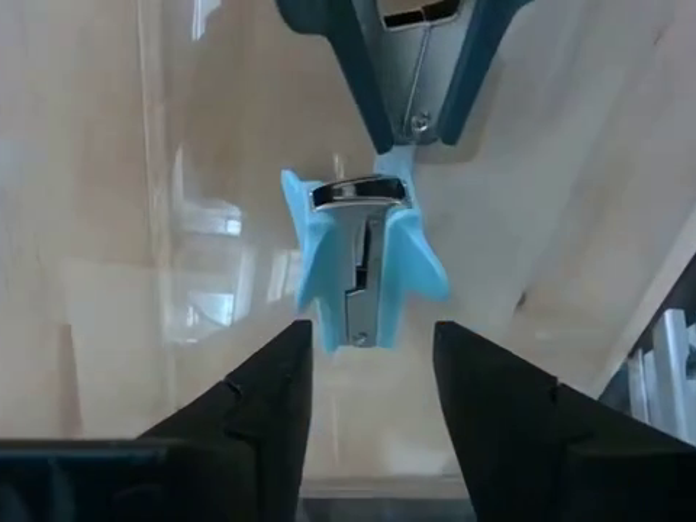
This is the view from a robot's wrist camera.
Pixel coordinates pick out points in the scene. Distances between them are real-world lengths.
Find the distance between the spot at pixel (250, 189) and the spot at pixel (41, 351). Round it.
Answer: Around 8 centimetres.
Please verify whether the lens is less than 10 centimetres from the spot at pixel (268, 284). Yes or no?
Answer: no
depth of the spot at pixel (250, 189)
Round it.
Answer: Roughly 11 centimetres.
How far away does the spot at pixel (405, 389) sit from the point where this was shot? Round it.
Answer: It's about 16 centimetres away.
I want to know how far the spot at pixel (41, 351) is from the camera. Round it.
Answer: The depth is 13 centimetres.
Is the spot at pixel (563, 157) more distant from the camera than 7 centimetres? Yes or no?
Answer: yes
